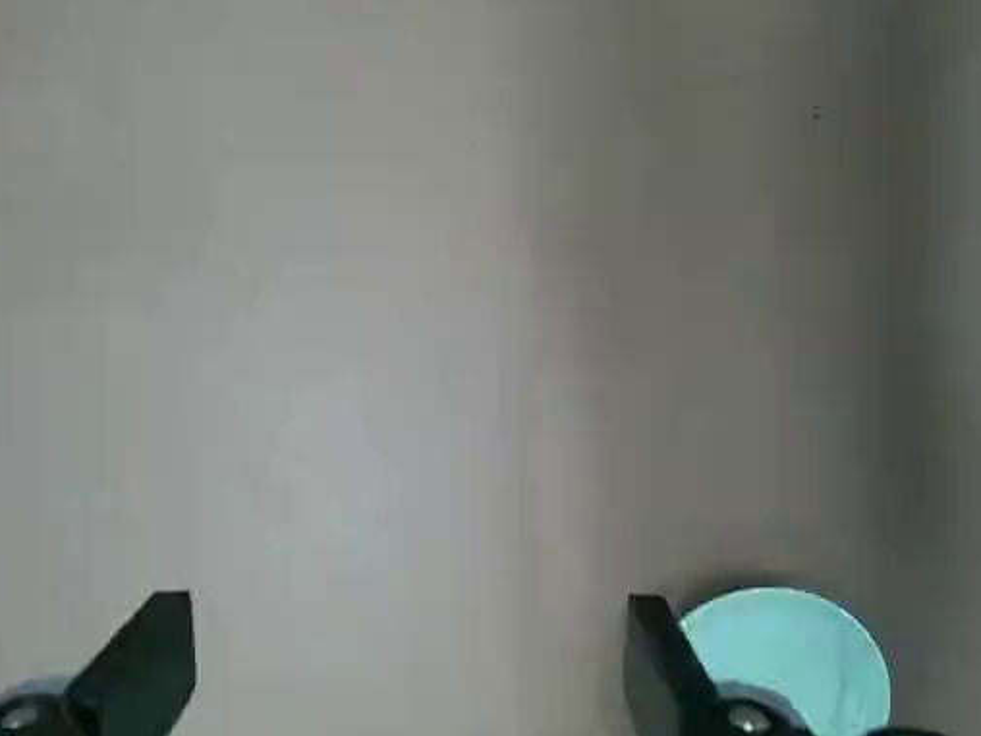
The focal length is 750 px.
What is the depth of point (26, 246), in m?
0.588
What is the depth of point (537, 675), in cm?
62.6
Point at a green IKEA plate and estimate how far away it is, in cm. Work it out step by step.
Location: (794, 655)
Edge pixels: (697, 607), (891, 702)
Span in the image = √((891 - 697)² + (702 - 607)²) = 216 px
Real span ≈ 16.9 cm
Depth = focal length · real span / span in the image = 750 · 16.9 / 216 = 58.7 cm
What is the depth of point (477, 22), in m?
0.553
